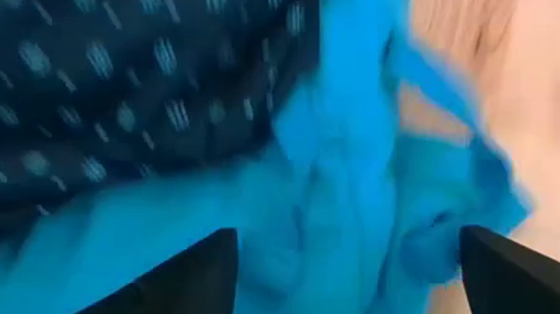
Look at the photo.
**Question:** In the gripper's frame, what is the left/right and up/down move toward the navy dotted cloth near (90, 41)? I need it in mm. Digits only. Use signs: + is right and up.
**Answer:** (-61, 48)

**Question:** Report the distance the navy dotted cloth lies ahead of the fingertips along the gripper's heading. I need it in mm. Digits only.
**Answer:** 9

